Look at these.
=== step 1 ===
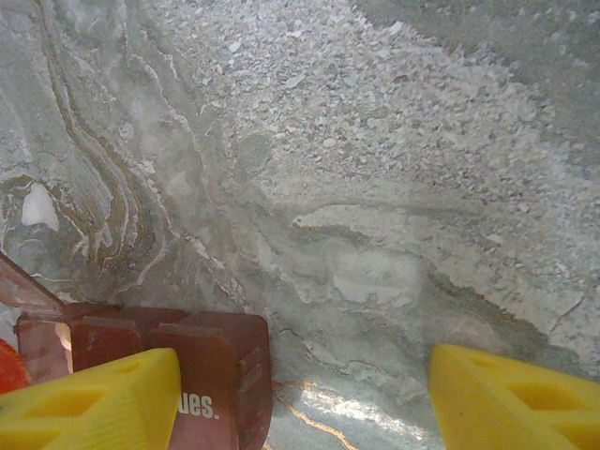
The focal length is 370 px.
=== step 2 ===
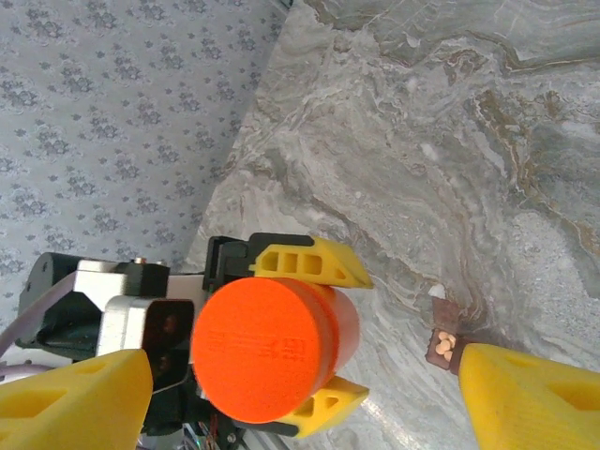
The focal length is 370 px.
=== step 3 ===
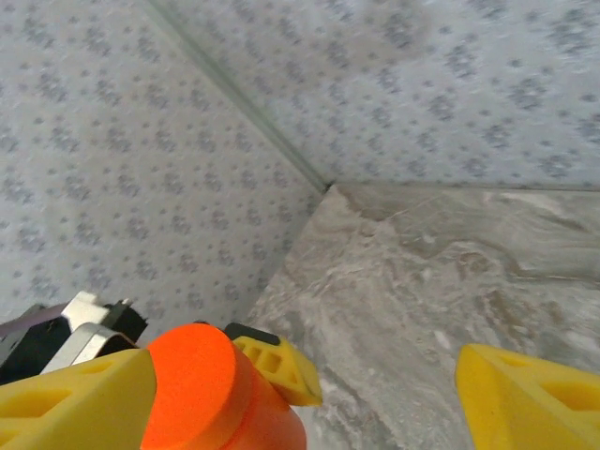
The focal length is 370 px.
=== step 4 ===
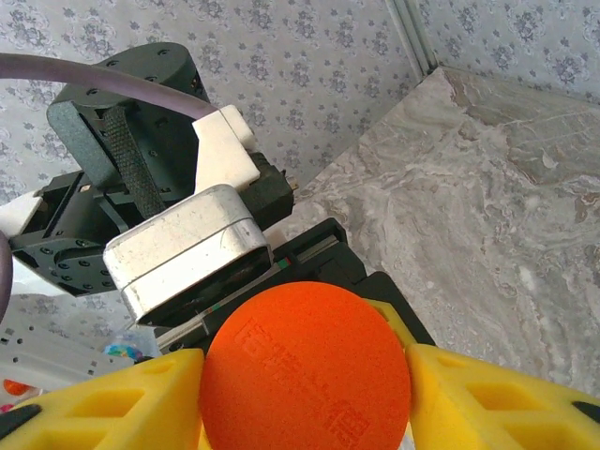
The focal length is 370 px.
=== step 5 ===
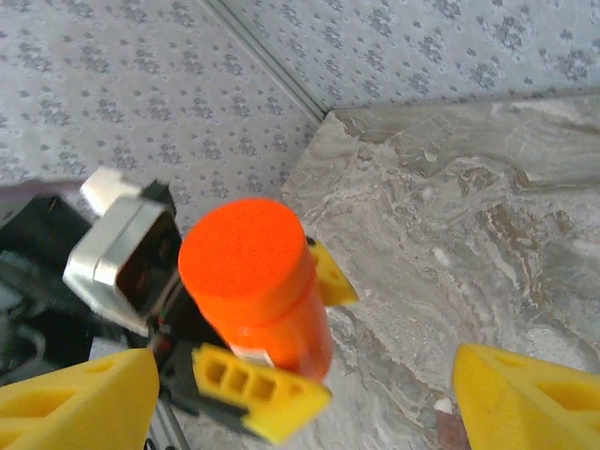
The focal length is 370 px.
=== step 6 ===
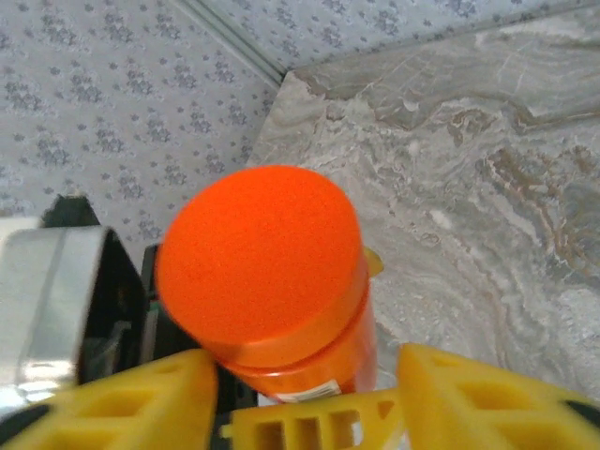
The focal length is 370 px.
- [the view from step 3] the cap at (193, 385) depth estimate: 13.7 centimeters
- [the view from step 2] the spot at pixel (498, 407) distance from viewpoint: 7.7 centimeters
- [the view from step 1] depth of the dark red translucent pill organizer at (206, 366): 9.1 centimeters
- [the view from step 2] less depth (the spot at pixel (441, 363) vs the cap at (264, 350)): the cap at (264, 350)
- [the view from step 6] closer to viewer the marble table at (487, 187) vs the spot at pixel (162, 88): the marble table at (487, 187)
